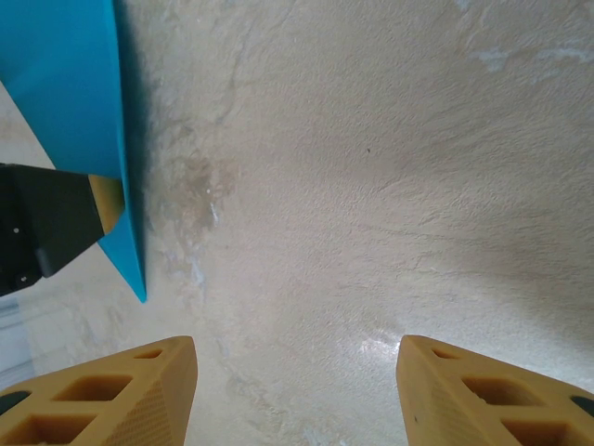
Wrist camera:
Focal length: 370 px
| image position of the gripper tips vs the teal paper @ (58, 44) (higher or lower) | Lower. |
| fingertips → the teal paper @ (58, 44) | 9.6 inches. |
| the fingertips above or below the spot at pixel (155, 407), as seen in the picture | Above. |
